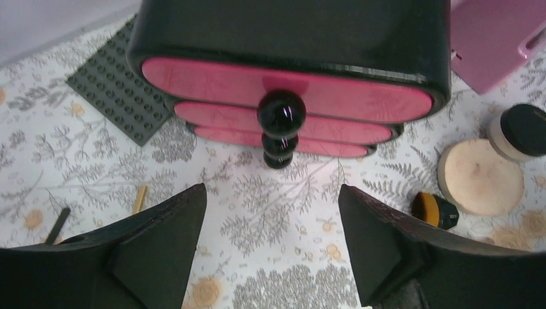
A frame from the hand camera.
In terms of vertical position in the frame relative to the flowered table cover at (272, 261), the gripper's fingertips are further up.
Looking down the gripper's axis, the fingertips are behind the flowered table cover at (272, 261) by 2.4 centimetres.
